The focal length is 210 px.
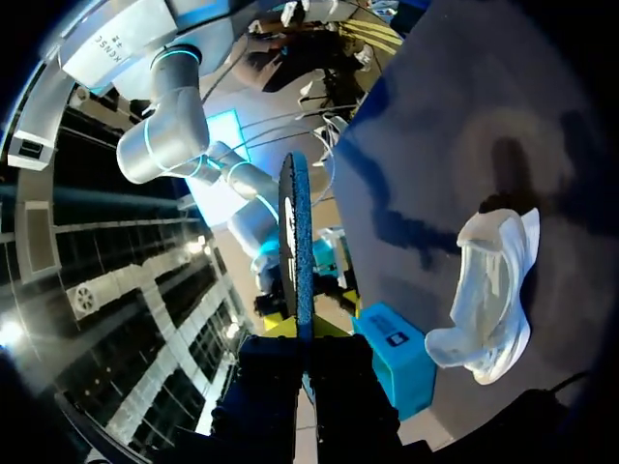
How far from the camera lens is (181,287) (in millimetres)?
5338

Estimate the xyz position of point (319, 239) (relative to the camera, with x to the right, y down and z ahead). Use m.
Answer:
(0.119, 0.024, 2.073)

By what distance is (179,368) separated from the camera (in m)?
3.739

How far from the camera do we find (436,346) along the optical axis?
175 mm

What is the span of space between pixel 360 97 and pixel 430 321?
1963mm

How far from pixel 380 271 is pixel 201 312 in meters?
6.869

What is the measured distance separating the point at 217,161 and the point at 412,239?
22.94 inches

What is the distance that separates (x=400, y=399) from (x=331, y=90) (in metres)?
2.330

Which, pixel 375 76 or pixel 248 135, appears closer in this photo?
pixel 375 76

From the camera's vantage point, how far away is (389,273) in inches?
24.61

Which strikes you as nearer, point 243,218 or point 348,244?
point 243,218

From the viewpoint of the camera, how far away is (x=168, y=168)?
0.298 metres

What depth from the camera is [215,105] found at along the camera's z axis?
1.832 meters

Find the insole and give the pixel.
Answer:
(295, 242)

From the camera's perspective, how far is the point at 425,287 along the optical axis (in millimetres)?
430

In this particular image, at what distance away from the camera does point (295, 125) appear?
194.3cm

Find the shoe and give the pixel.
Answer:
(487, 291)

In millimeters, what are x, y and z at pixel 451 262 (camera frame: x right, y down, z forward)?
(272, 49, 318)
